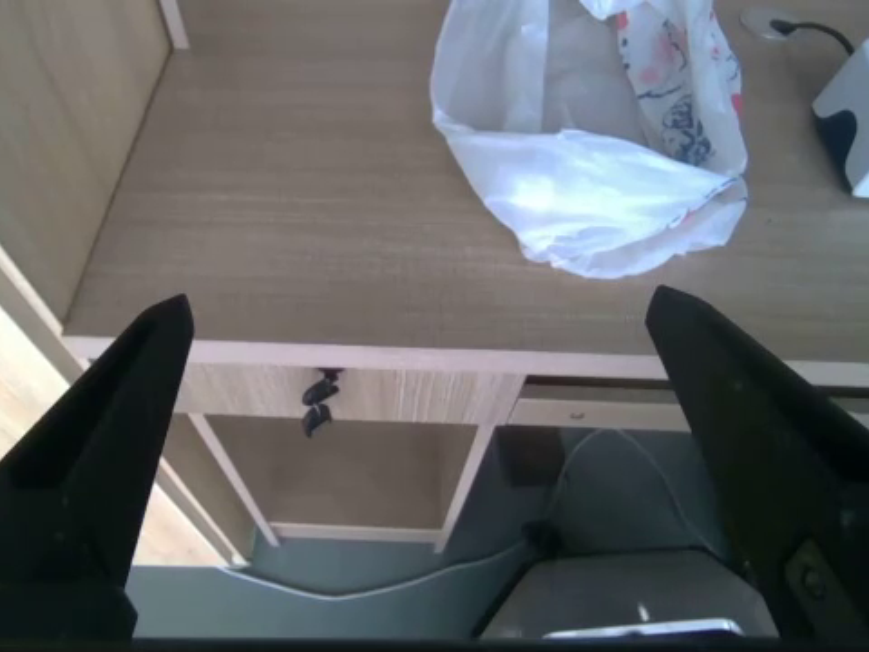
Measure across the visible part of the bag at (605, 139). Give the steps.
Physical size ≈ 19.9 cm
Endpoints: (446, 139), (741, 139)
Apparent size = 741 - 446 = 295 px
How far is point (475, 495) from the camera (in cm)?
104.4
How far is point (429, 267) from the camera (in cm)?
41.9
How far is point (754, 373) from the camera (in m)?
0.095
